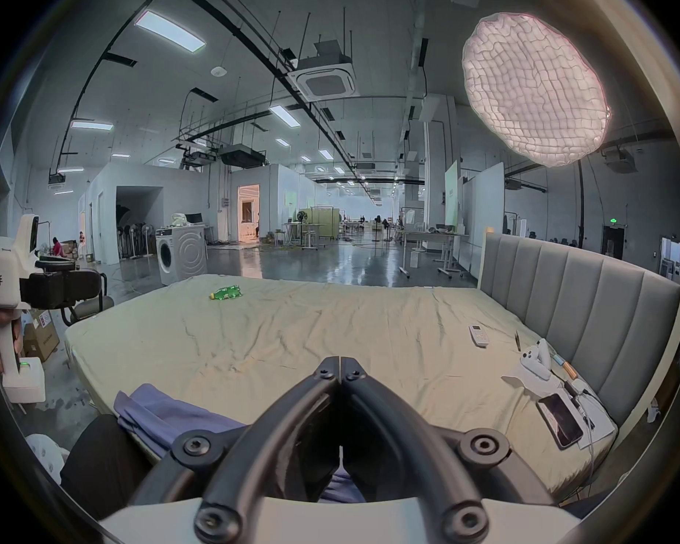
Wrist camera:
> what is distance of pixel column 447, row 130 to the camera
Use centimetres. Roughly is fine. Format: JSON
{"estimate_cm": 477}
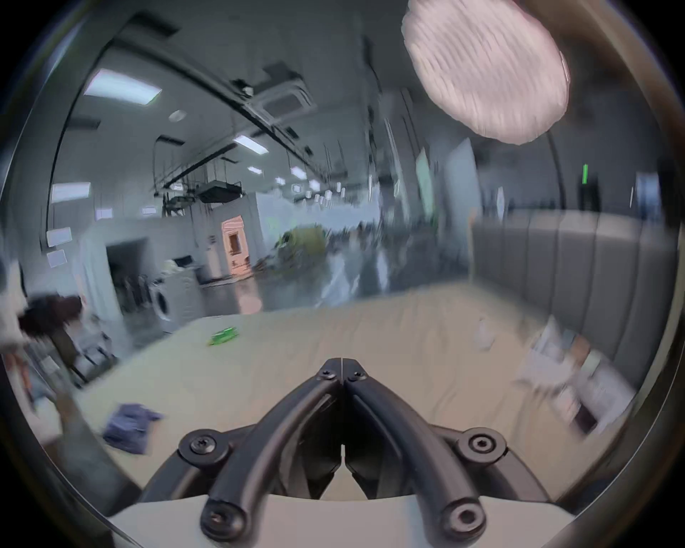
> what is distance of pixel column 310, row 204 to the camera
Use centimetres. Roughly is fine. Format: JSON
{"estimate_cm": 711}
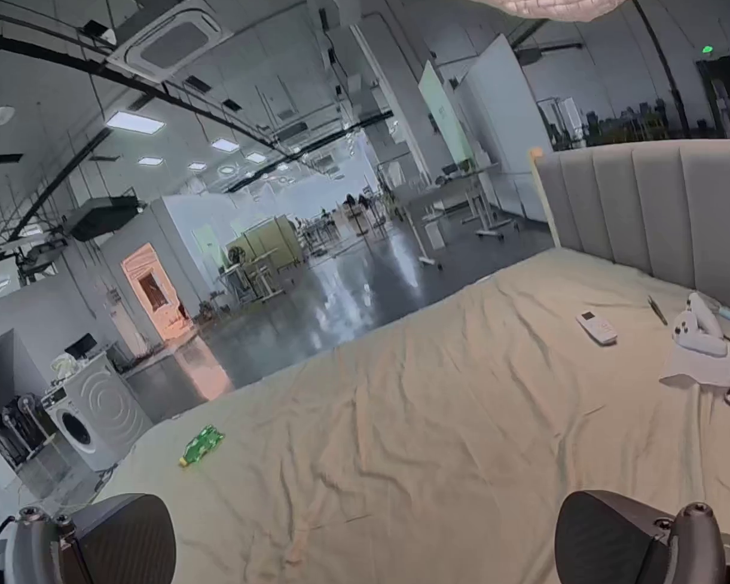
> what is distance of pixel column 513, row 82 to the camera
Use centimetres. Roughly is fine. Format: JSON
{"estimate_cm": 238}
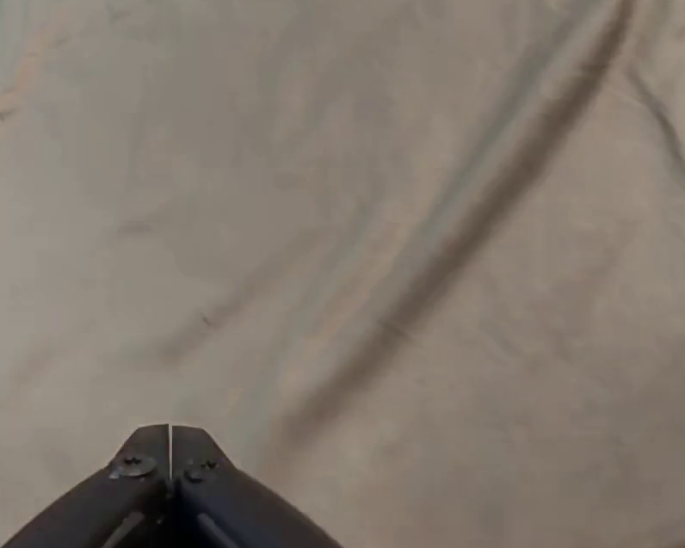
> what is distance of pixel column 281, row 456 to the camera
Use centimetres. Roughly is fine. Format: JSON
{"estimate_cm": 17}
